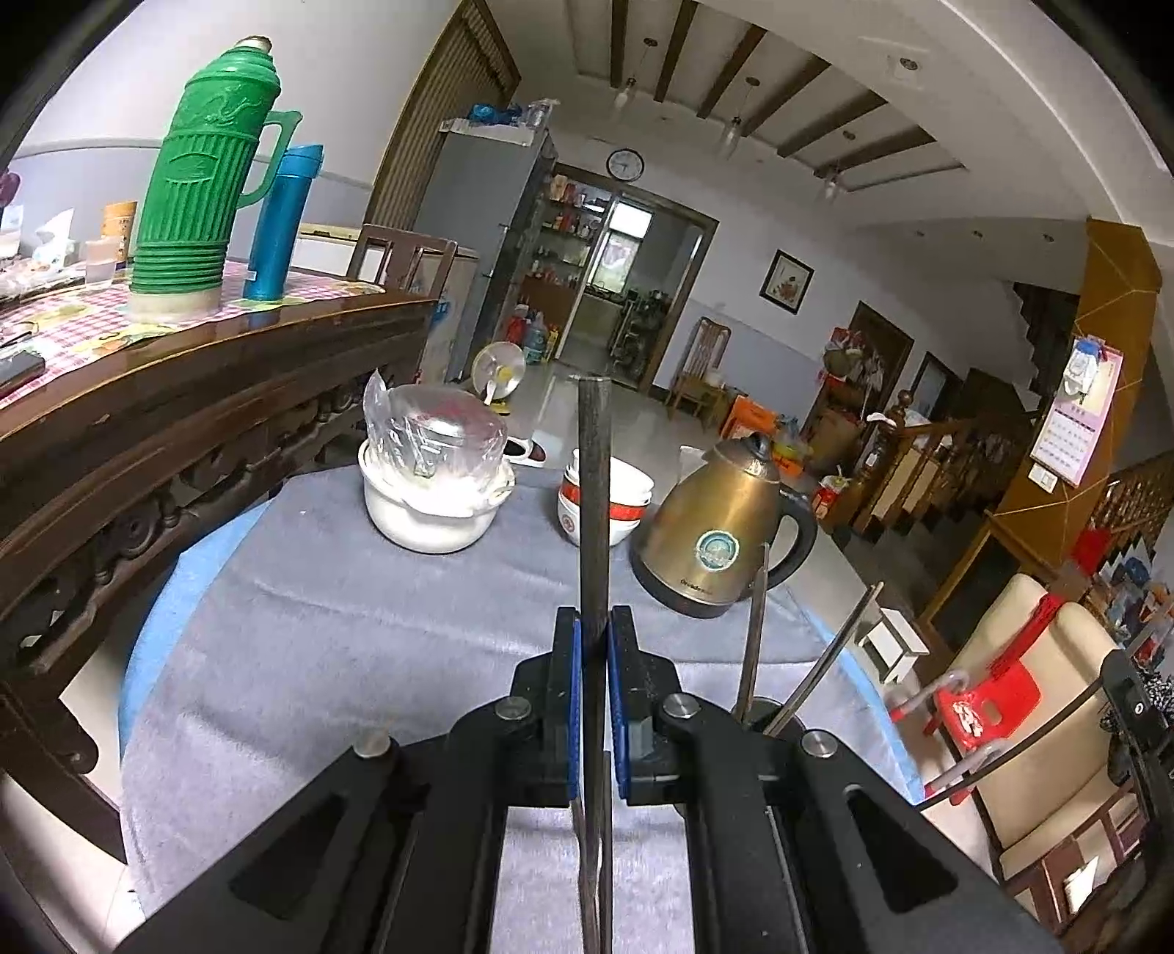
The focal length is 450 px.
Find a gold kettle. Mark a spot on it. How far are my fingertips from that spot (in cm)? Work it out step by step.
Where the fingertips would meet: at (584, 621), depth ≈ 13.1 cm
Gold kettle: at (698, 551), depth ≈ 52.3 cm
Forward = object depth - fingertip depth = 52.3 - 13.1 = 39.2 cm
Right of the fingertips ≈ 13.5 cm
Down from the fingertips ≈ 2.2 cm
Total distance = √(forward² + right² + down²) = √(39.2² + 13.5² + 2.2²) = 41.5 cm
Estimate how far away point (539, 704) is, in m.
0.081
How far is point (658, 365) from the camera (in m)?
4.546
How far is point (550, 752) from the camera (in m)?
0.070
